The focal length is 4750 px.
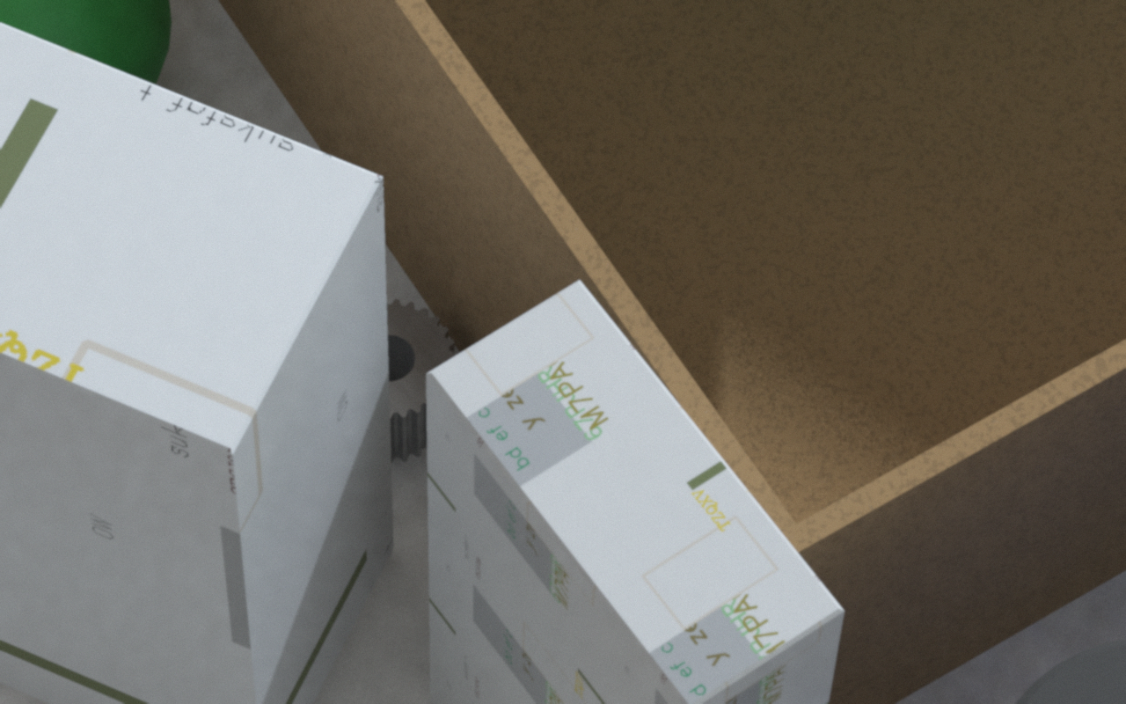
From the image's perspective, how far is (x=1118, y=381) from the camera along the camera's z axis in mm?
996

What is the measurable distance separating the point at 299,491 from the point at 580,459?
0.262 feet

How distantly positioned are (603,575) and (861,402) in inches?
8.28

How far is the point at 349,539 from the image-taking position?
1.051 meters

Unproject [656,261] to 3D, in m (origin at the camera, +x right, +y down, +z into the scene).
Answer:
(0.022, -0.022, 1.134)

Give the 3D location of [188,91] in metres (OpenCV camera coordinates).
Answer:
(-0.091, -0.064, 1.157)

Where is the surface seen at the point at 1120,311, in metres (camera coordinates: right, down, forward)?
(0.133, -0.010, 1.131)

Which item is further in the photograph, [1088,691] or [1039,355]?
[1039,355]

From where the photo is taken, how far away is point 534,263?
3.385 ft

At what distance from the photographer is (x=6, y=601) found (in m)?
1.037

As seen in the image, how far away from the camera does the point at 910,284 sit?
1133mm

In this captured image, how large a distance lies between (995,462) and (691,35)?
0.207m

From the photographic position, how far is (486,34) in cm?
116.3

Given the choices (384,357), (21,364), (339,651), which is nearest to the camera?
(21,364)

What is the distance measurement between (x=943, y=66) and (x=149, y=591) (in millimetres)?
272

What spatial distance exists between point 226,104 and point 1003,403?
20.3 cm

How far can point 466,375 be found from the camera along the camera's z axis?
0.939 meters

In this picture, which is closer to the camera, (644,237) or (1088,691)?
(1088,691)

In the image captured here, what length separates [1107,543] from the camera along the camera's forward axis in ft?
3.539

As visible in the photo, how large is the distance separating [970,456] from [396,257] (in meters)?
0.203

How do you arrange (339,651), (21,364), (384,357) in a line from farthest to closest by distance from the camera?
(339,651), (384,357), (21,364)

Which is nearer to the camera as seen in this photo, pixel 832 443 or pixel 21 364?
pixel 21 364

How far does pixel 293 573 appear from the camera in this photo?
1010 mm
